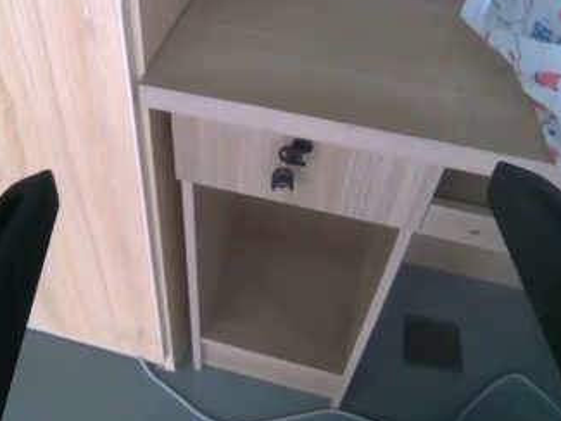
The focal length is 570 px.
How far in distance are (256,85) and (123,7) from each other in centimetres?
15.1

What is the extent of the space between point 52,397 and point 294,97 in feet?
2.522

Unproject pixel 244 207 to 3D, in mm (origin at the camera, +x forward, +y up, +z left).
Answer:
(1171, 4, 78)

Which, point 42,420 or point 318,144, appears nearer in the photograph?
point 318,144

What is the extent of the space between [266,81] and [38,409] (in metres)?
0.772

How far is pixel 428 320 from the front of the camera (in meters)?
1.181

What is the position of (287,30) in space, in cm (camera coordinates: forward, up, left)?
(64.7, 20.4, -0.6)

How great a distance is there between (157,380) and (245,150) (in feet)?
2.036

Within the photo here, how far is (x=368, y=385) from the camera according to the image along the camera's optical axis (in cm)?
108.7

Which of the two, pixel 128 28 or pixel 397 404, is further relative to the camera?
pixel 397 404

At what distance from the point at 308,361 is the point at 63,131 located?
59.5cm

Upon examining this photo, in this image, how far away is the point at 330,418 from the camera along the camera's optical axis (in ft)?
3.442

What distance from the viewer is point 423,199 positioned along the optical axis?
2.049 feet

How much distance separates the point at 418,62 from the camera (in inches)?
24.76

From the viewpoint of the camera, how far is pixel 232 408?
3.409 ft

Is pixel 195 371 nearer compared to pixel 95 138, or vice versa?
pixel 95 138

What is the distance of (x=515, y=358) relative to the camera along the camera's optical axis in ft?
3.777

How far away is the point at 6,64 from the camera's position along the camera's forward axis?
22.31 inches

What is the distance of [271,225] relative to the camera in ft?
3.825

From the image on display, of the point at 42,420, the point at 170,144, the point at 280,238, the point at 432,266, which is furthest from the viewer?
the point at 432,266

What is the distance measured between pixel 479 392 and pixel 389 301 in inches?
9.19

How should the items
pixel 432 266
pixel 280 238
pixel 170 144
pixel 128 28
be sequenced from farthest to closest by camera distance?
pixel 432 266 → pixel 280 238 → pixel 170 144 → pixel 128 28

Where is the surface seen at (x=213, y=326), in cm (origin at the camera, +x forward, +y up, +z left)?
(101.6, -21.2, 12.3)
